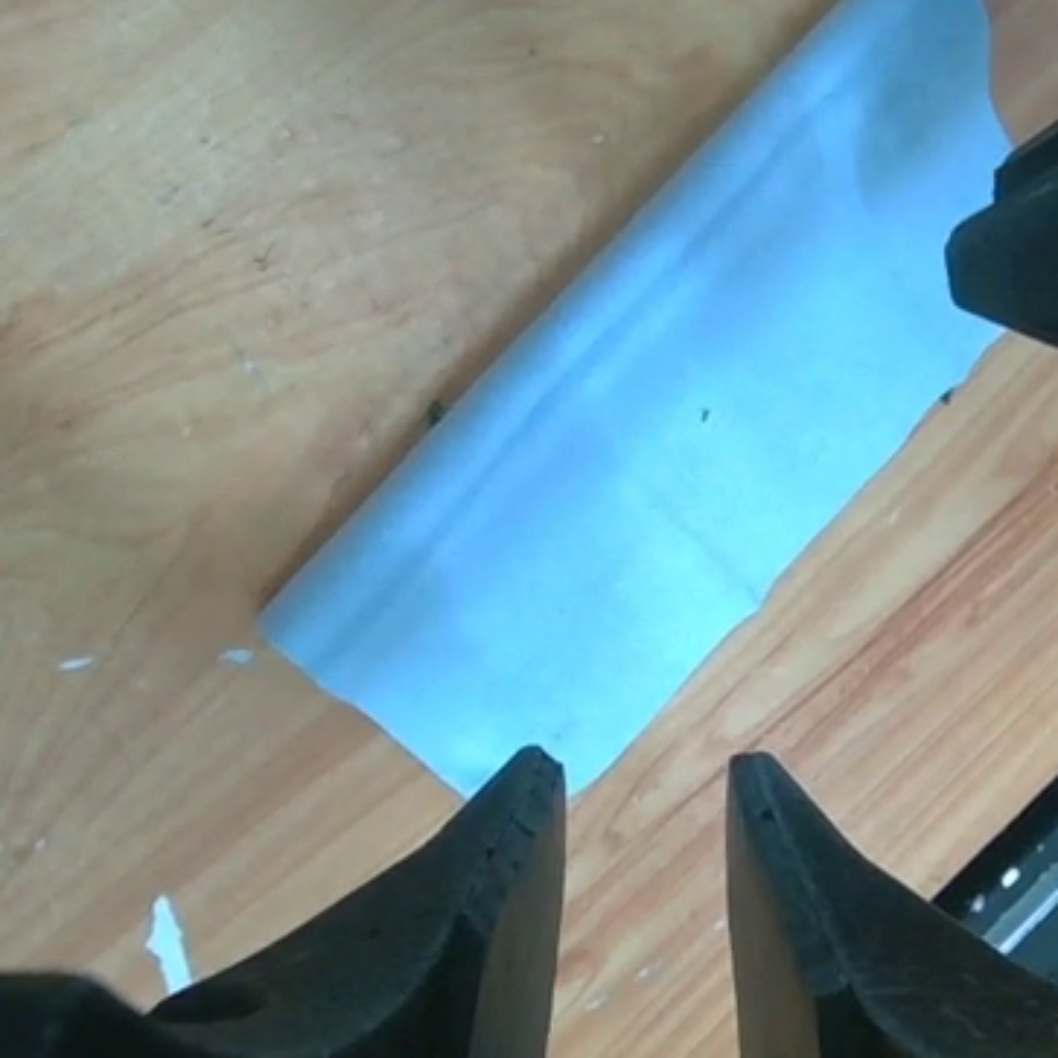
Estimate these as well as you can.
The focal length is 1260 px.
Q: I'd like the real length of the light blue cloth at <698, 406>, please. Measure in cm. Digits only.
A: 14.1
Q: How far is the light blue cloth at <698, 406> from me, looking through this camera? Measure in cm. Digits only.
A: 19.9
